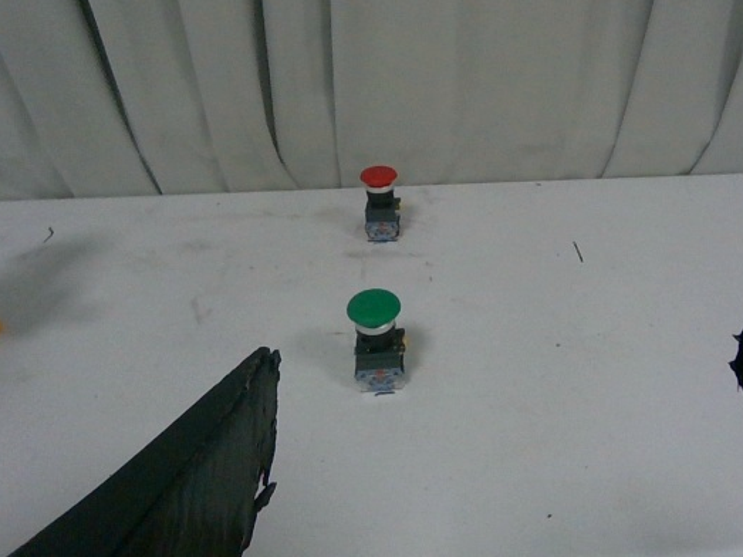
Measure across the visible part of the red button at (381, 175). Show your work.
True size ≈ 3.7 cm
Edge pixels: (362, 179), (397, 173)
Apparent size = sqrt((397 - 362)^2 + (179 - 173)^2) = 36 px
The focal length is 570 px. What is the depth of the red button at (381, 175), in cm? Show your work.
Distance = focal length * true size / apparent size = 570 * 3.7 / 36 = 58.6 cm
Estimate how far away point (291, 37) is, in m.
0.588
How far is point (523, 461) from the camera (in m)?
0.383
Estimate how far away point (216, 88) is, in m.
0.615
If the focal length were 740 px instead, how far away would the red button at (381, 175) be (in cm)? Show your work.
Distance = focal length * true size / apparent size = 740 * 3.7 / 36 = 76.1 cm
